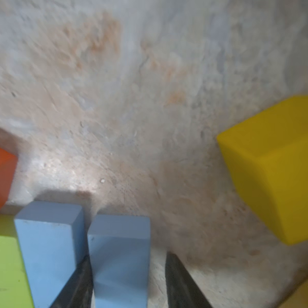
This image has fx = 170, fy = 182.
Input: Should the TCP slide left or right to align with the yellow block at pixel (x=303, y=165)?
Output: Right
